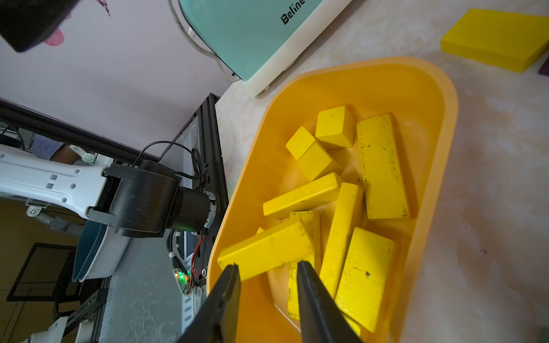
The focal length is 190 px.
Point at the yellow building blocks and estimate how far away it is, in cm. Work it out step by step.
Position in the image: (379, 166)
Edges: (373, 117), (389, 218)
Size in pixels = √((389 - 373)² + (218 - 117)²) = 102 px
Physical size ≈ 9.0 cm
Distance = focal length · physical size / size in pixels = 190 · 9.0 / 102 = 16.8 cm
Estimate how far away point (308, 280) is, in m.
0.08
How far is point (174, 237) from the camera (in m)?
0.38
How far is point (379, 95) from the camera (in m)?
0.17
